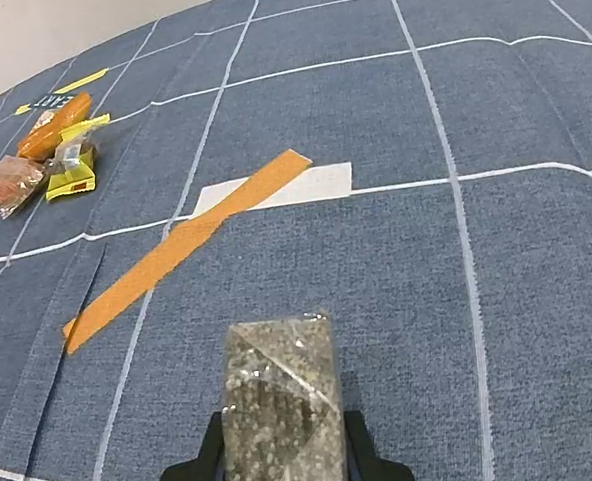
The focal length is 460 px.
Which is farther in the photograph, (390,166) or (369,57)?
(369,57)

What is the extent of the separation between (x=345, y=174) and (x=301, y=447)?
0.133 meters

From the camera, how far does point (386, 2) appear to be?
33.4 cm

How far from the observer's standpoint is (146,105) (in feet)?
1.047

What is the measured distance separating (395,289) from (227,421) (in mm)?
78

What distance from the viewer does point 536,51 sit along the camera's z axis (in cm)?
23.5

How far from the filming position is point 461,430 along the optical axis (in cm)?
11.5

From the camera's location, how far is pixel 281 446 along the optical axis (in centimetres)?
9.1

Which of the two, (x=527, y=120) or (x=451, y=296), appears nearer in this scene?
(x=451, y=296)

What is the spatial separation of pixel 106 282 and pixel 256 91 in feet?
0.493

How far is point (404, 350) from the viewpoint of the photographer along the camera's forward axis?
0.450 ft

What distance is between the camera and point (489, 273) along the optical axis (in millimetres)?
146

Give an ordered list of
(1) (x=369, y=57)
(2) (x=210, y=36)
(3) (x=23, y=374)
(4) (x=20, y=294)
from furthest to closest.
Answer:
(2) (x=210, y=36) > (1) (x=369, y=57) > (4) (x=20, y=294) > (3) (x=23, y=374)

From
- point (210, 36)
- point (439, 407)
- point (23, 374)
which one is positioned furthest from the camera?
point (210, 36)

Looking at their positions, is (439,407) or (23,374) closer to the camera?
(439,407)

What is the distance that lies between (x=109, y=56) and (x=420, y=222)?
1.410 feet

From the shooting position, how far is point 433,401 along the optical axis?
4.85 inches

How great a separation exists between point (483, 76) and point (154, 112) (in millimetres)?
214

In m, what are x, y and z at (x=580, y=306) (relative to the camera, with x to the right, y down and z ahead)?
(0.092, 0.018, 0.128)

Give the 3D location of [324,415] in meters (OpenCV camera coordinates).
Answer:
(0.006, 0.038, 0.095)

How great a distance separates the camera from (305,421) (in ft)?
0.309

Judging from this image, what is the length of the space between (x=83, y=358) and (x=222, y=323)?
0.211ft

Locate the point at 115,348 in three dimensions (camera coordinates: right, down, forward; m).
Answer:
(-0.073, 0.042, 0.171)
